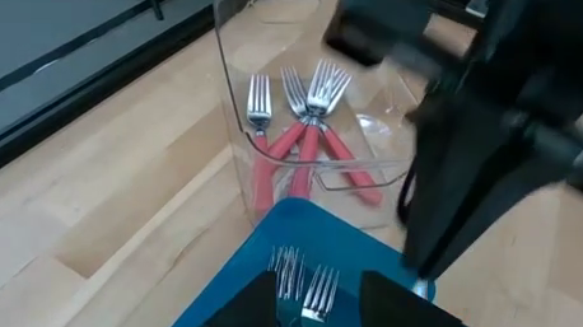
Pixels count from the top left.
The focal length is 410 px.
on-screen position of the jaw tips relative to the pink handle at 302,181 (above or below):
below
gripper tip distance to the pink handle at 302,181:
294 mm
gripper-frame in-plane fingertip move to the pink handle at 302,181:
12 mm to the right, 50 mm down
